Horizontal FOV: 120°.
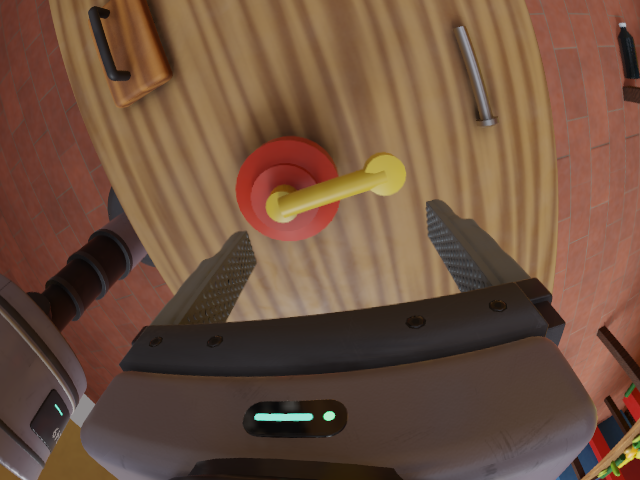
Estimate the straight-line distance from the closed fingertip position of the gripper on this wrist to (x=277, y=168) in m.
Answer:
0.12

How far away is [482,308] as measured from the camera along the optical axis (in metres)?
0.06

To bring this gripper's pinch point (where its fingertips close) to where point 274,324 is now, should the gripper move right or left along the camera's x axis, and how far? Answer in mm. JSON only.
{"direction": "left", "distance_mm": 22}

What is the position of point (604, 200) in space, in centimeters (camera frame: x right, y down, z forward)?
(159.5, -22.1, 116.8)

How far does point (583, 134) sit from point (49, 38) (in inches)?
104.75

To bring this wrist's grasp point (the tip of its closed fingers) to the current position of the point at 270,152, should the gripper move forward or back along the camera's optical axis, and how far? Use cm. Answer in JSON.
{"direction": "forward", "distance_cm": 10.0}

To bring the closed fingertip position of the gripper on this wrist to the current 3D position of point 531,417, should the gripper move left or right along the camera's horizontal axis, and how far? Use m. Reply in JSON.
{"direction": "right", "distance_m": 0.023}

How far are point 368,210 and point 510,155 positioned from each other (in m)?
0.20

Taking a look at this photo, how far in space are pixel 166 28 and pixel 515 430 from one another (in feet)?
1.36

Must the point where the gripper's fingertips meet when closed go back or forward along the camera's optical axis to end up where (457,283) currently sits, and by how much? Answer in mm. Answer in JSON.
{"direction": "back", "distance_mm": 57}

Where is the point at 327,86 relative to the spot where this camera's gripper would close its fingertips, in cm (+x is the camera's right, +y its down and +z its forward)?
(-0.3, -16.2, 11.5)

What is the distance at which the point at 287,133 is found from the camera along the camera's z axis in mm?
324

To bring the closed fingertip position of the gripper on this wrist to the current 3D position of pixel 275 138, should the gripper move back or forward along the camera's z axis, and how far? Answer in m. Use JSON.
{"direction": "forward", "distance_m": 0.141}

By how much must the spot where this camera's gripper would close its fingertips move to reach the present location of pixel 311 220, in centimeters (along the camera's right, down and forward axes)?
(-1.9, -1.5, 11.4)

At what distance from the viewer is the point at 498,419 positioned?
0.04 meters

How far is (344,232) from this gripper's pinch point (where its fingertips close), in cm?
19.2

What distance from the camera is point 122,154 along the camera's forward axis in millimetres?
330

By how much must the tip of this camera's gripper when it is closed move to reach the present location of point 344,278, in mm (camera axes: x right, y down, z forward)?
(22, 56, 221)

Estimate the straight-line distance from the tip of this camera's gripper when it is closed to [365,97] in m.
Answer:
0.20

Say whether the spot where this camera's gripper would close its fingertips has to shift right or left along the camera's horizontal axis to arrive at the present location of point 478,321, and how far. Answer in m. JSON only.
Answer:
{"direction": "right", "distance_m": 0.025}
